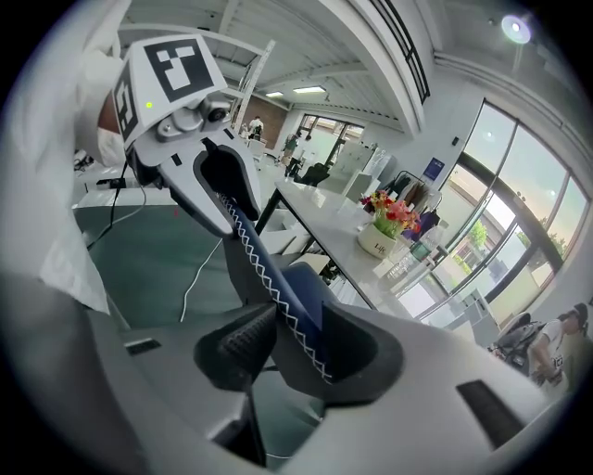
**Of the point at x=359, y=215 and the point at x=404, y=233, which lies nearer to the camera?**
point at x=359, y=215

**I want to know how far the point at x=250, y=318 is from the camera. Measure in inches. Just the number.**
2.7

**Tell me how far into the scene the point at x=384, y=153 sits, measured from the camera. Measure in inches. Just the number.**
106.4

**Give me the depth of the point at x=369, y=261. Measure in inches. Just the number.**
15.5

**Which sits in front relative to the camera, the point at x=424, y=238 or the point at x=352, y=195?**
point at x=424, y=238

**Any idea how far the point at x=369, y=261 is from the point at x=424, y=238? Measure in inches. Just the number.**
9.5

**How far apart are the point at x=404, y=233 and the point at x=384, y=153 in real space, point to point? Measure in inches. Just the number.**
74.2

